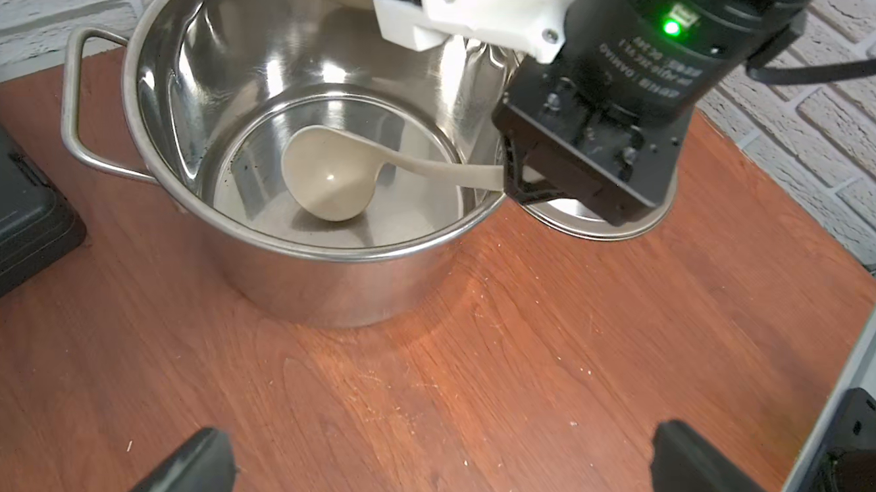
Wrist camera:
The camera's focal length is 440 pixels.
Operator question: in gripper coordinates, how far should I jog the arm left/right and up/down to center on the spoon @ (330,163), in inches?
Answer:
Move 4.4 in left and 3.4 in down.
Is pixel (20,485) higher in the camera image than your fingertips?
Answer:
No.
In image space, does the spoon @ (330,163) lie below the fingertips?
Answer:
No.
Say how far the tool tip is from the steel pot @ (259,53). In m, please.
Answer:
About 0.376 m straight-line.
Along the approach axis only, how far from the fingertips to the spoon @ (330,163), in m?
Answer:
Something like 0.330 m.
